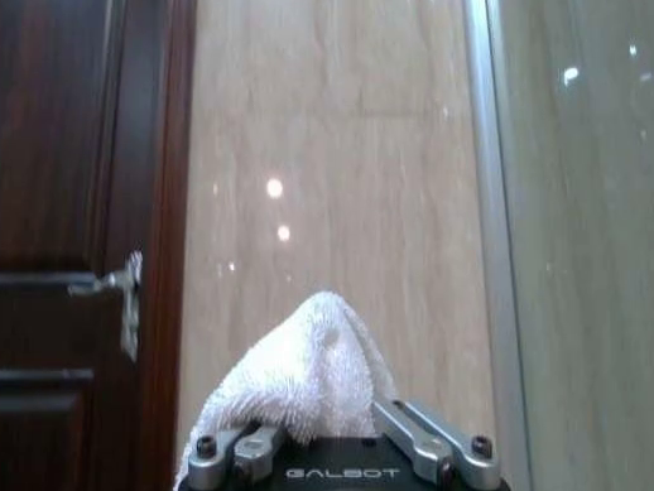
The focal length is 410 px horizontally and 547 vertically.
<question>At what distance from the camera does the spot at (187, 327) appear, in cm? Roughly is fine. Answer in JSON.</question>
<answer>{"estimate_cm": 65}</answer>
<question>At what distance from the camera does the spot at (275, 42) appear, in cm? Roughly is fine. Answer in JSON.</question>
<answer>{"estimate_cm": 76}</answer>
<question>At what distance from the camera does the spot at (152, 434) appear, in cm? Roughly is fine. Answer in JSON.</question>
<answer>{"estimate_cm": 60}</answer>
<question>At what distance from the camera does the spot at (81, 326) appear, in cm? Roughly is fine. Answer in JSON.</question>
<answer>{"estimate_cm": 74}</answer>
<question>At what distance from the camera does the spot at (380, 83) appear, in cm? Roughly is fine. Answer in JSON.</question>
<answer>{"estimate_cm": 76}</answer>
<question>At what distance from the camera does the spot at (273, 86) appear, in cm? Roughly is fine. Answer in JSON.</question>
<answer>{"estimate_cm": 74}</answer>
